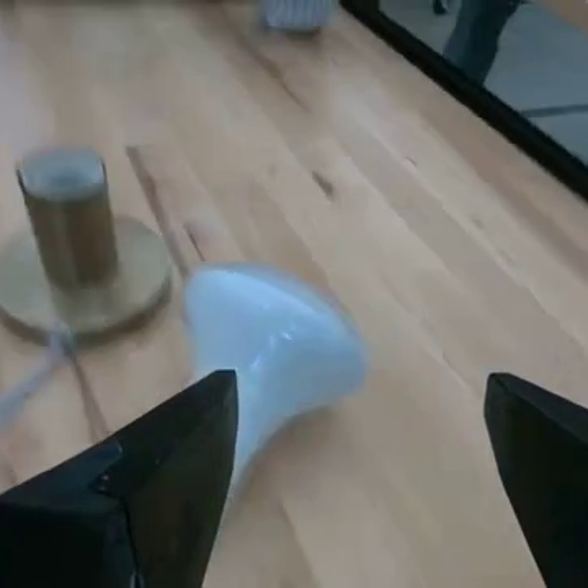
How distant is the white lightbulb at pixel (270,332) from the gripper fingertips, in cm?
Answer: 11.0
